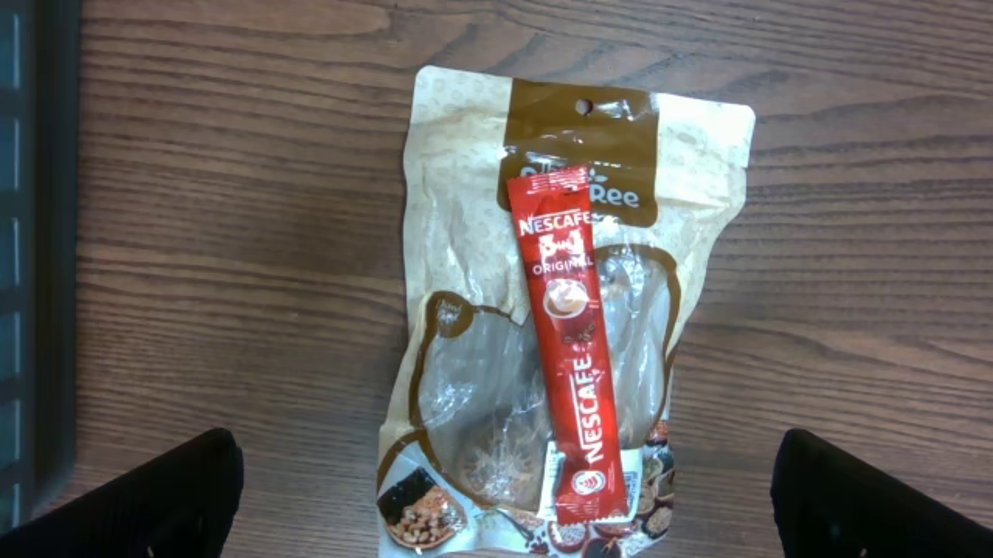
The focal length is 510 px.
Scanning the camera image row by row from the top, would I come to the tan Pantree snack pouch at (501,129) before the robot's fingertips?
Yes.
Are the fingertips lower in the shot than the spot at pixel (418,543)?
No.
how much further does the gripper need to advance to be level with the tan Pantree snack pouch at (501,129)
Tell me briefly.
6.3 in from the fingertips.
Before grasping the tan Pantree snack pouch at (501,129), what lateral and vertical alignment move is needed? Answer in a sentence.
That's 0.1 in to the right and 1.3 in up.
